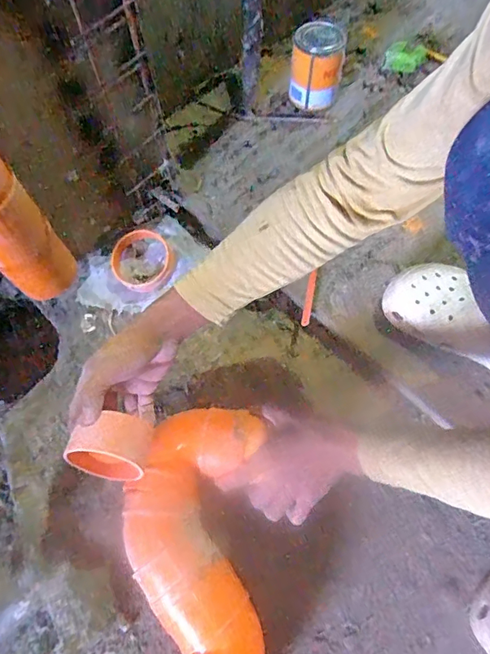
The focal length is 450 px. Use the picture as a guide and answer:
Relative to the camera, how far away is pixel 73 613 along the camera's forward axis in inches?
20.15

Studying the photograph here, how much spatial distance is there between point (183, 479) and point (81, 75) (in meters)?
0.467

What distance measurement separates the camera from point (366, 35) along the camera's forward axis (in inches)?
33.84

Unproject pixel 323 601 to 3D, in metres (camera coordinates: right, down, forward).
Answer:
(0.093, 0.323, 0.533)

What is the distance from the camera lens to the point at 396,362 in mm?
632

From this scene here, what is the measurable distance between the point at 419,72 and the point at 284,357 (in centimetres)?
57.7

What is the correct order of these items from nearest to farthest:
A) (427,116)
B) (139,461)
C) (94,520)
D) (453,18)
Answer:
1. (427,116)
2. (139,461)
3. (94,520)
4. (453,18)

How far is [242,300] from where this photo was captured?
0.480 meters

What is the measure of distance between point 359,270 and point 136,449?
385 millimetres

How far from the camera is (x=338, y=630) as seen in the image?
1.703ft

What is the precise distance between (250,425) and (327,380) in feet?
0.534

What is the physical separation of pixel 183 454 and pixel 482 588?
380 mm

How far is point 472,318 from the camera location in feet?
1.857

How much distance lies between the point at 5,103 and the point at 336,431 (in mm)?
503

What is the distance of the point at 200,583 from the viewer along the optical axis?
1.547 ft

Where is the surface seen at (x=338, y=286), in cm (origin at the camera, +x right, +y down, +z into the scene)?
(13.6, -5.8, 65.3)

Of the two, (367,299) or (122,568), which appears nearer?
(122,568)

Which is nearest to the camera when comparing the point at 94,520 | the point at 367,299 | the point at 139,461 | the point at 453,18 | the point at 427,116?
the point at 427,116

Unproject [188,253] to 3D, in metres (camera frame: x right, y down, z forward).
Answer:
(-0.087, -0.114, 0.698)

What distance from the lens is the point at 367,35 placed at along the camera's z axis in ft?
2.817

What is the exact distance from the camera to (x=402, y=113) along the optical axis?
36.3 cm

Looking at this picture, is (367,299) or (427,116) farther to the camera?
(367,299)
